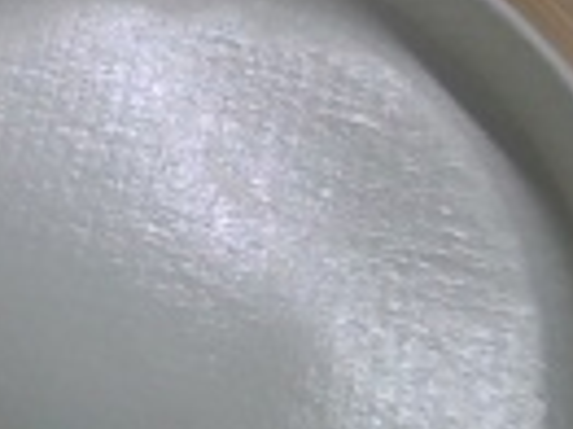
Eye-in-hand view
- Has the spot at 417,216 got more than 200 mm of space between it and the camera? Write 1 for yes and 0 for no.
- 0
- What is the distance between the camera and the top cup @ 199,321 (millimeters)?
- 73 mm
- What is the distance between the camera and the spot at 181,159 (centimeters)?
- 7.7 cm
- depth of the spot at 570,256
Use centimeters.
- 8.3 cm
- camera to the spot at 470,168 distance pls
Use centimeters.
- 8.3 cm
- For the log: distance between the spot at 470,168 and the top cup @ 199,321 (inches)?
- 1.0 in
